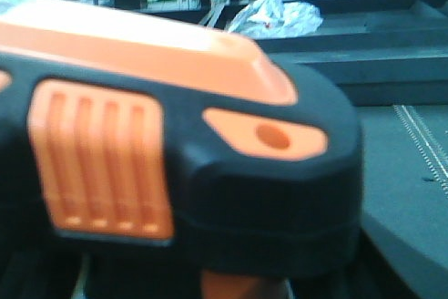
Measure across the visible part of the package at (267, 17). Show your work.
Real size: about 29.4 cm
Edges: (234, 19), (320, 15)
Size in the image = sqrt((320 - 234)^2 + (19 - 15)^2) = 86 px
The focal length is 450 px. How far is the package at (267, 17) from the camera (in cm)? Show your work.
Distance from the camera = focal length * real size / size in the image = 450 * 29.4 / 86 = 153.8 cm
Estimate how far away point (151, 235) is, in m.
0.072
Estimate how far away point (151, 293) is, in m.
0.094
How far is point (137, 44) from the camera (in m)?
0.079
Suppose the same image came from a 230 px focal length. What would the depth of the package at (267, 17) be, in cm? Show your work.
Distance from the camera = focal length * real size / size in the image = 230 * 29.4 / 86 = 78.6 cm
